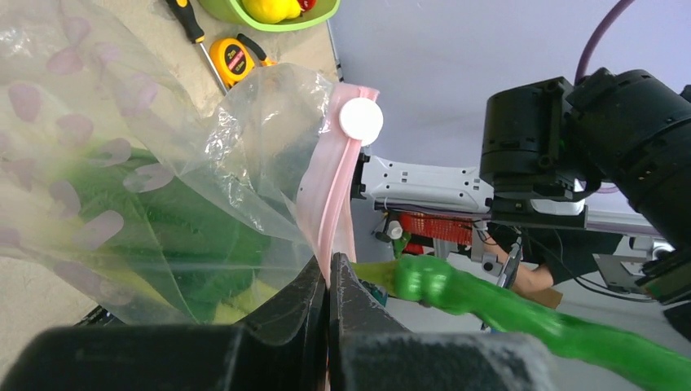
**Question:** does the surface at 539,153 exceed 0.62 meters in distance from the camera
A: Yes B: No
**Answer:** B: No

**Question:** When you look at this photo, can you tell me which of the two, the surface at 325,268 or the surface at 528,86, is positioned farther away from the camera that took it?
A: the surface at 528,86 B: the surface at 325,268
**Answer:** A: the surface at 528,86

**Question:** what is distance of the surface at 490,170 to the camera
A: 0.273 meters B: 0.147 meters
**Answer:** A: 0.273 meters

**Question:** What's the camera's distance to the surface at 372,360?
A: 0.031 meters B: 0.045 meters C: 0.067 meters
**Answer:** A: 0.031 meters

